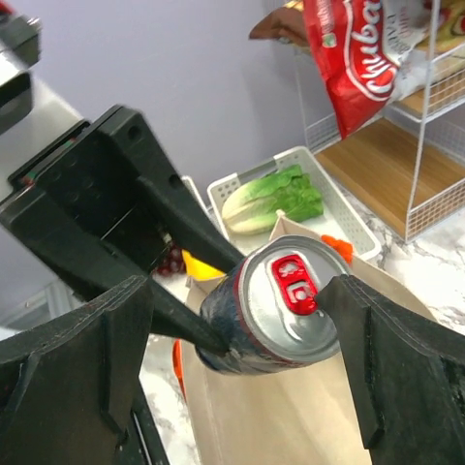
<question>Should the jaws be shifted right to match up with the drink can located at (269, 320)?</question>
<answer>yes</answer>
